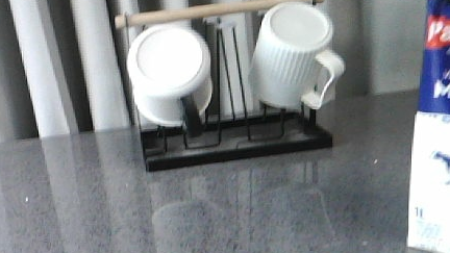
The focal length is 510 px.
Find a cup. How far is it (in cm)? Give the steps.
Location: (292, 53)
Endpoints: (287, 108), (312, 6)
Apparent size = sqrt((312 - 287)**2 + (108 - 6)**2) = 105 px
Actual size ~ 11.9 cm
Depth = focal length * actual size / apparent size = 510 * 11.9 / 105 = 57.8 cm
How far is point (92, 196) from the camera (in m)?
0.552
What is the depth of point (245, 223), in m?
0.457
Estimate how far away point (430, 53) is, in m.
0.326
